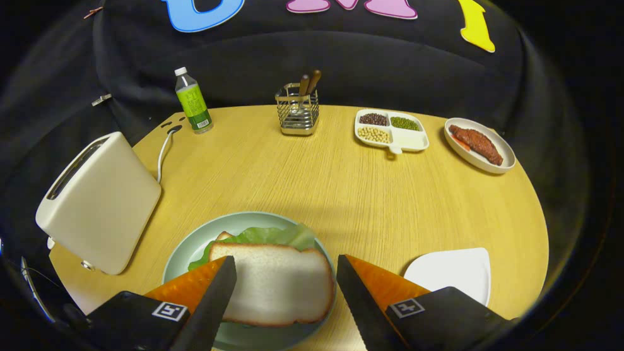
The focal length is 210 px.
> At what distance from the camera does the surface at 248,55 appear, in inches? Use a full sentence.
The depth of the surface at 248,55 is 19.4 inches.
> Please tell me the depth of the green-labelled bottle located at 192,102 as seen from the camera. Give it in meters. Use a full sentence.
The camera sees the green-labelled bottle located at 192,102 at a depth of 0.423 meters.
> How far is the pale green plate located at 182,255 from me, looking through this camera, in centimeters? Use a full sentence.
Looking through the camera, the pale green plate located at 182,255 is about 19.7 centimeters away.
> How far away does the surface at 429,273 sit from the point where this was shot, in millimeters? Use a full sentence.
The distance from the camera to the surface at 429,273 is 187 millimeters.
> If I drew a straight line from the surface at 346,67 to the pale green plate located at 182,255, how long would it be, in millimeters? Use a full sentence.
In the real scene, the surface at 346,67 and the pale green plate located at 182,255 are separated by 601 millimeters, point to point.
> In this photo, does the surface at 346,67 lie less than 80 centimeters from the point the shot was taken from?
Yes
